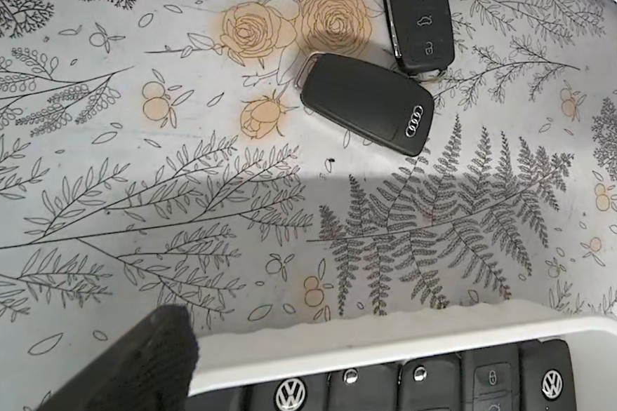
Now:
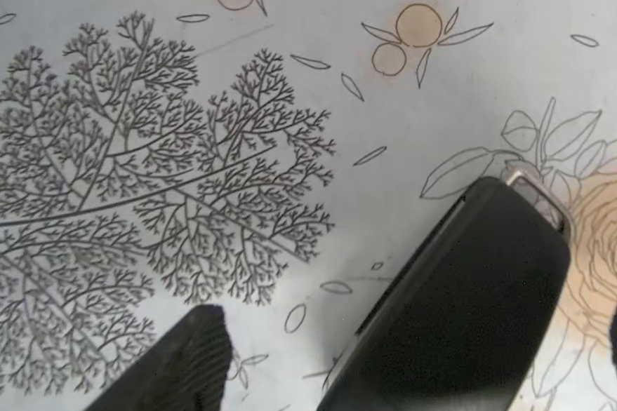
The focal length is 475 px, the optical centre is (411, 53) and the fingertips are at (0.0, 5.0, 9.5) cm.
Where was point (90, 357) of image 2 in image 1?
[6, 17]
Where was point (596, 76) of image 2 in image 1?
out of view
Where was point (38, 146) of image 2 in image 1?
out of view
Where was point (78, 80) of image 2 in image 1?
out of view
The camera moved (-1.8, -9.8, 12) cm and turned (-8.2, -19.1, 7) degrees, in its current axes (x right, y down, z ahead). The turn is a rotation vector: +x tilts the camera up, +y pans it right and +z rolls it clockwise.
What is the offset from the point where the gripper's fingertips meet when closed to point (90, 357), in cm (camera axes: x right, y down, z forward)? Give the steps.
In image 1: (6, 17)
Lens distortion: small
Corrected for the turn = (6, 17) rotated by (8.2, 19.1, -7) degrees = (217, -7)
Parallax in y = -7 - 357 = -364 px
Pixels from centre = -7 - 53 = -60 px
Depth = (focal length · move down - pixels from centre · move ahead) / parallax = (475 · (-9.8) - (-60) · 12) / (-364) = (-4655 - (-720)) / (-364) = -3935 / (-364) = 10.8 cm
Right of the camera ≈ -7.3 cm
Down from the camera ≈ 6.5 cm
Offset = (right, down, depth) - fingertips = (-7.3, 6.5, 10.8) - (0.0, 5.0, 9.5) = (-7.3, 1.5, 1.3) cm
Between the fingers? no
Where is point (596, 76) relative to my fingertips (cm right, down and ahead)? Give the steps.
In image 1: out of view, so can't triangulate
Depth ≈ 12.2 cm
Right of the camera = (x - centre x) · depth / focal length = (596 - 411) · 12.2 / 475 = 4.8 cm
Down from the camera = (y - centre y) · depth / focal length = (76 - 53) · 12.2 / 475 = 0.6 cm
Offset = (right, down, depth) - fingertips = (4.8, 0.6, 12.2) - (0.0, 5.0, 9.5) = (4.8, -4.4, 2.7) cm
Between the fingers? no
